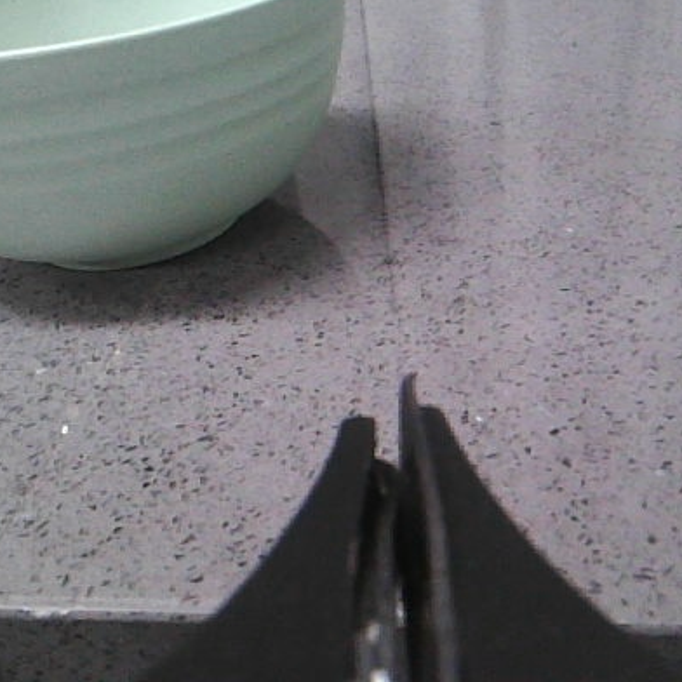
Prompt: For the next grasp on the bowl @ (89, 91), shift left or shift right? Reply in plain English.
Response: Easy: left.

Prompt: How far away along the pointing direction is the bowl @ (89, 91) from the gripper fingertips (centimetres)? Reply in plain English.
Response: 13.3 centimetres forward.

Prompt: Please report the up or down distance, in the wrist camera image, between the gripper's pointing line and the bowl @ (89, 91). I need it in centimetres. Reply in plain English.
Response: You need 2.8 centimetres up.

